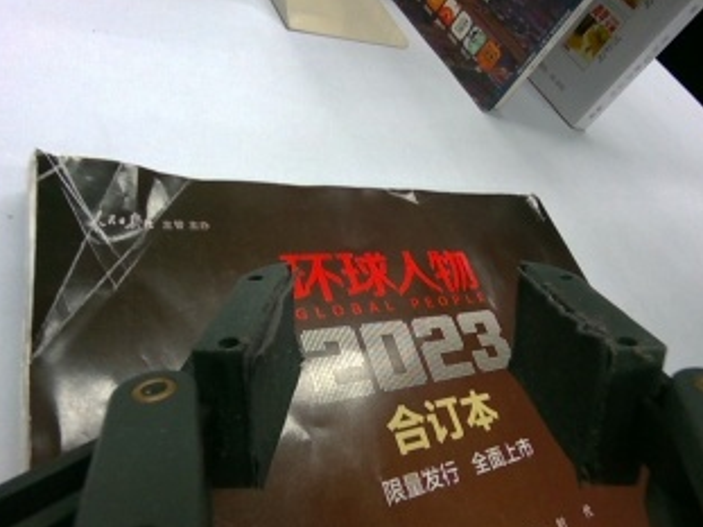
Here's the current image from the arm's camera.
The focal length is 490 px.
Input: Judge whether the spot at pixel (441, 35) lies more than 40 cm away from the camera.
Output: Nope
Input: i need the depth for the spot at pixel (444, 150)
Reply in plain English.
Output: 24.5 cm or so.
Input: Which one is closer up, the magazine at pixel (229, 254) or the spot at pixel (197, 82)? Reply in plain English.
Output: It looks like the magazine at pixel (229, 254) is nearer.
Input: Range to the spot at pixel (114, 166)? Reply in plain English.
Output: About 14.4 cm.
